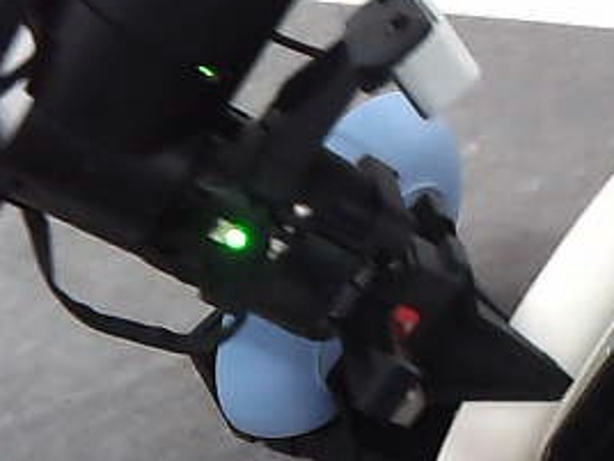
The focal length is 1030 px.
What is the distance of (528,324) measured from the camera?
0.382 metres

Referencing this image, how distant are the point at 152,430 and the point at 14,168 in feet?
1.116

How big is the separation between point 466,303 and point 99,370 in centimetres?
41.2

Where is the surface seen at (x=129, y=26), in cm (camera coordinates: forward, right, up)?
(32.0, -5.1, 5.9)

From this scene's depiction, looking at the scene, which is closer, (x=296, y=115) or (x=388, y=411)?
(x=296, y=115)

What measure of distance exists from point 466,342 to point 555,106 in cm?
47.4

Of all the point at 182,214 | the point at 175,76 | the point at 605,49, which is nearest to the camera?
the point at 175,76

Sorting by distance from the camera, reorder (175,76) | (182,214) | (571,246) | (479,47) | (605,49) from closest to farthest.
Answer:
(175,76) → (182,214) → (571,246) → (605,49) → (479,47)

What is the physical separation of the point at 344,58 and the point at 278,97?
0.099ft

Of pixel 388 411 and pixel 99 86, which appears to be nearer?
pixel 99 86

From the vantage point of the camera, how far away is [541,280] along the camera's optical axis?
387 mm

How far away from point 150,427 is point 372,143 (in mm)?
269

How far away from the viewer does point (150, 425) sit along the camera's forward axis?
0.665 meters

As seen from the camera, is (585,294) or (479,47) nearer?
(585,294)

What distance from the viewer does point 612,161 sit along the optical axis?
2.375ft

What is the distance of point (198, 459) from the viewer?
2.046 ft

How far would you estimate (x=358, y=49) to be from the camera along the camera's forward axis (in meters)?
0.337

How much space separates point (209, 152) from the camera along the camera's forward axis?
358mm

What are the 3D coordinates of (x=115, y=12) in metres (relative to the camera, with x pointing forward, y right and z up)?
(0.319, -0.054, 0.063)

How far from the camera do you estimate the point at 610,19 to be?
0.883 m

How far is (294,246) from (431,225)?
69 millimetres

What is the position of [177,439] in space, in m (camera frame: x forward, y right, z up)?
(0.646, -0.078, -0.127)

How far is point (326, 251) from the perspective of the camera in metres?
0.369
